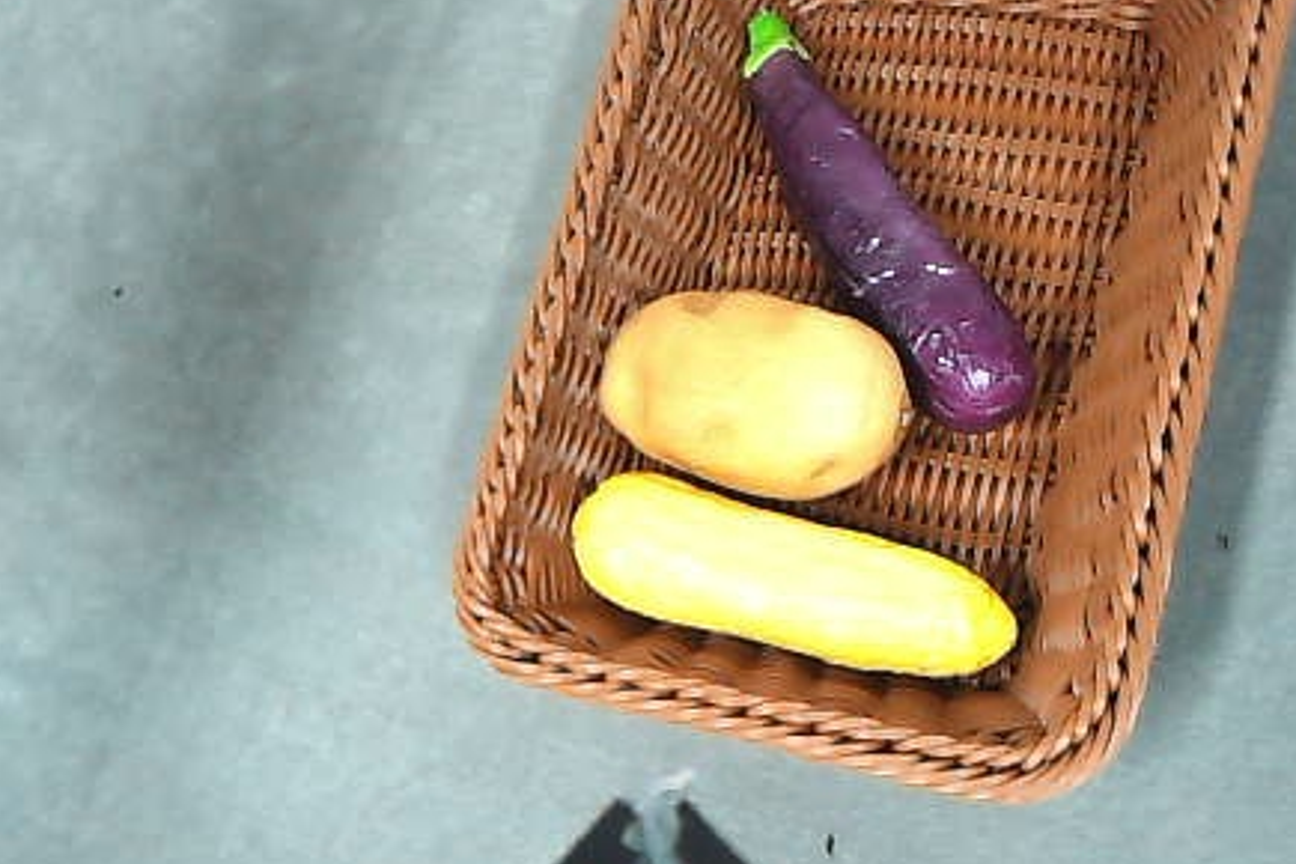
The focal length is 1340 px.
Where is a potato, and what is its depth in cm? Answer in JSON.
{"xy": [755, 394], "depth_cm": 37.5}
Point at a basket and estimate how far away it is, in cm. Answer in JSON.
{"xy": [558, 424], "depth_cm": 40.2}
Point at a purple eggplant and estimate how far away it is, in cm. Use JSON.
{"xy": [889, 227], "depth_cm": 39.6}
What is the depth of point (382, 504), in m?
0.474
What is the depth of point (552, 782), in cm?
43.5
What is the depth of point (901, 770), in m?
0.348
